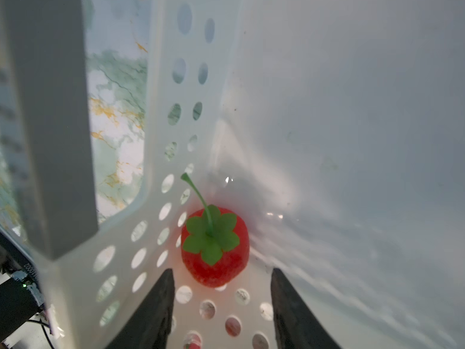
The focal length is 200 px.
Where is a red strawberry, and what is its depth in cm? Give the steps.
Pixel: (218, 251)
Opposite edges: (181, 230), (247, 230)
Size in the image = 247 − 181 = 66 px
Real size ≈ 3.9 cm
Depth = focal length × real size / size in the image = 200 × 3.9 / 66 = 11.8 cm
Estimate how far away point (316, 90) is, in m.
0.090
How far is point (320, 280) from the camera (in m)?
0.118
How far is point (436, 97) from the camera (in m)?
0.077
